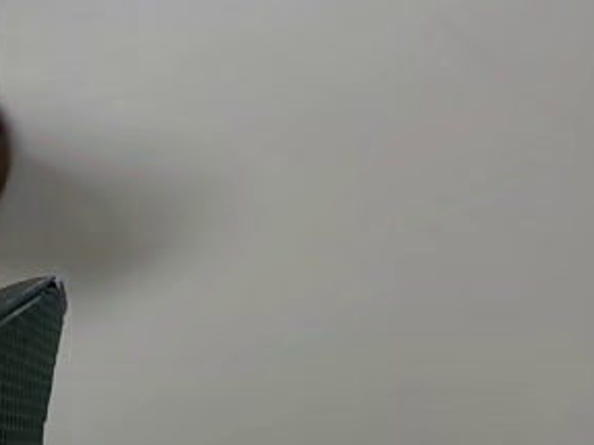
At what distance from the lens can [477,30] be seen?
18.08 inches

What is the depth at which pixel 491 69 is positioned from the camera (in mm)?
442

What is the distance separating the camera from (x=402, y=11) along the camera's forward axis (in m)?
0.458

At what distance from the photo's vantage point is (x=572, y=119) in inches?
16.94
